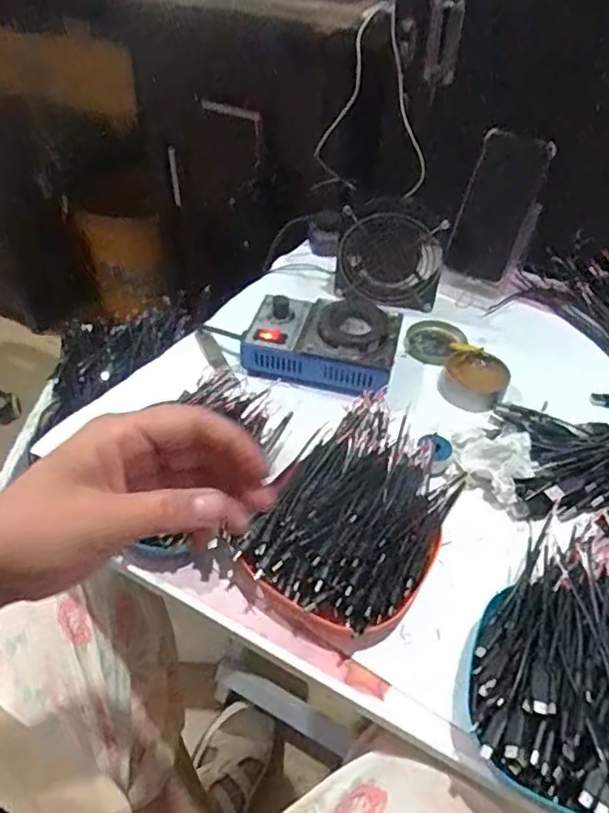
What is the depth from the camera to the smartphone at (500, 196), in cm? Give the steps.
Edges: (525, 136), (474, 280)
Physical span across the line of sight ≈ 18.2 cm
Span in the image = √((525 - 474)² + (280 - 136)²) = 153 px
Focal length ≈ 620 px
Depth = focal length · physical span / span in the image = 620 · 18.2 / 153 = 73.8 cm
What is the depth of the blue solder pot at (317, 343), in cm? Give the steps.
Edges: (242, 335), (393, 364)
Physical span across the line of sight ≈ 15.8 cm
Span in the image = √((393 - 242)² + (364 - 335)²) = 154 px
Depth = focal length · physical span / span in the image = 620 · 15.8 / 154 = 63.6 cm
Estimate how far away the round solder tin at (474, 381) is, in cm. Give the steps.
Edges: (437, 381), (509, 381)
Physical span across the line of sight ≈ 7.3 cm
Span in the image = 509 - 437 = 72 px
Depth = focal length · physical span / span in the image = 620 · 7.3 / 72 = 62.9 cm
